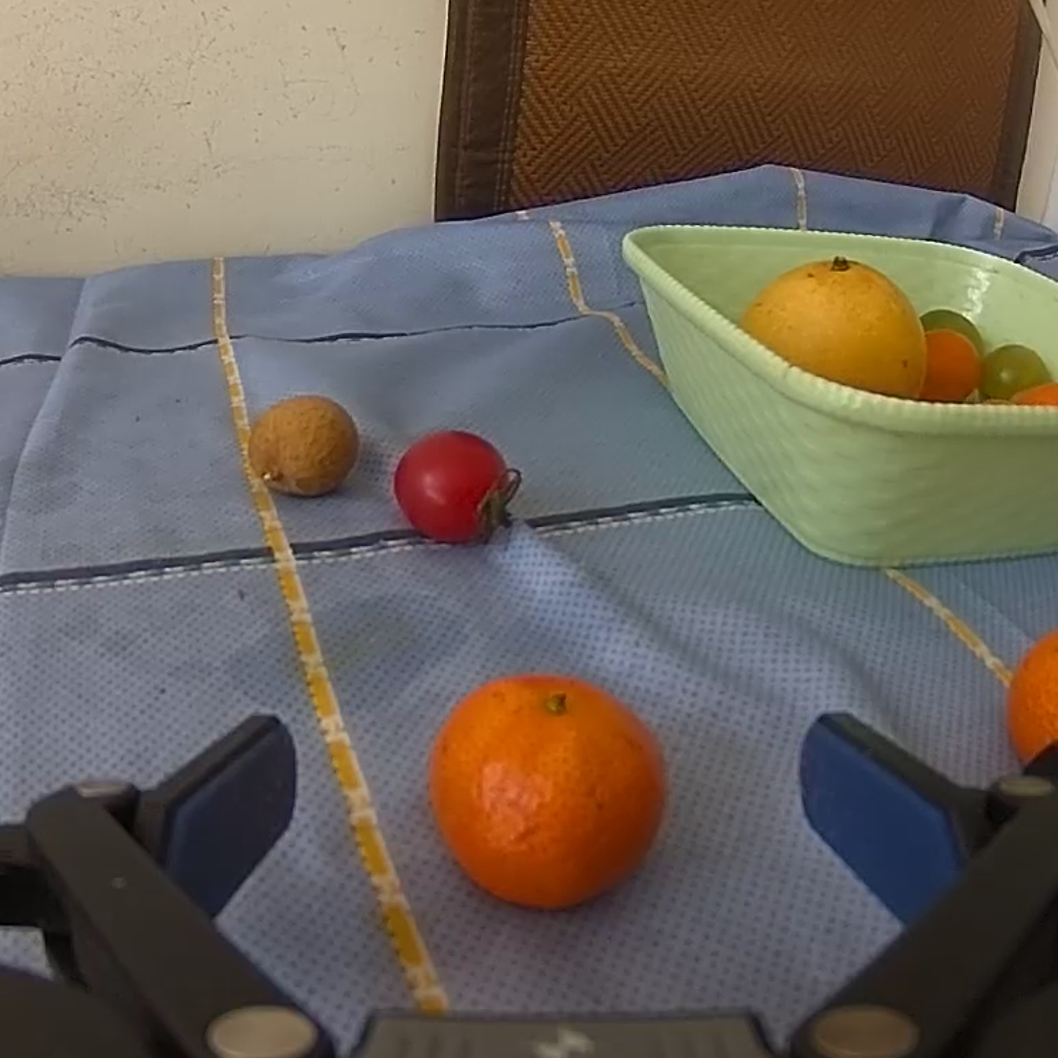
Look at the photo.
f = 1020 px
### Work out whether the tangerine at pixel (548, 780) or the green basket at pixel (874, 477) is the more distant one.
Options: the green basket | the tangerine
the green basket

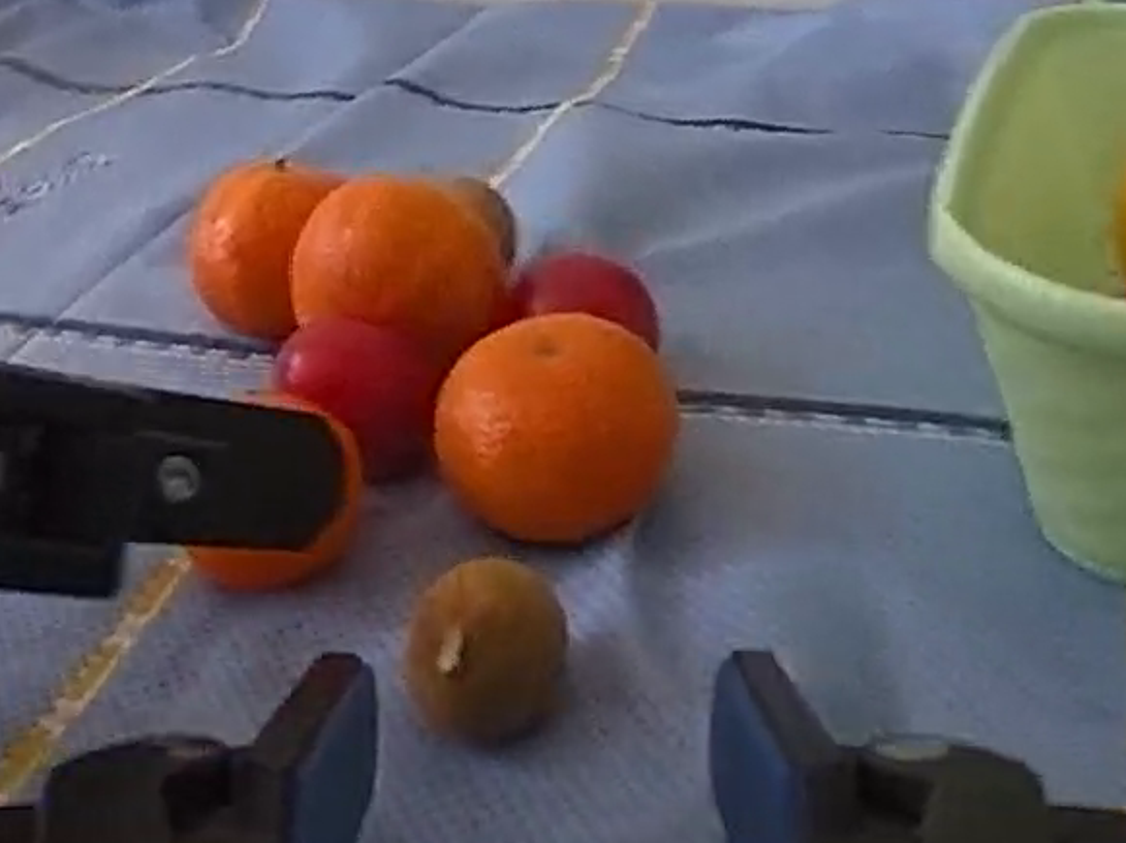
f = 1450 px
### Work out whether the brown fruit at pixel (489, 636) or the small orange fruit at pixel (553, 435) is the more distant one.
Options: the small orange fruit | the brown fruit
the small orange fruit

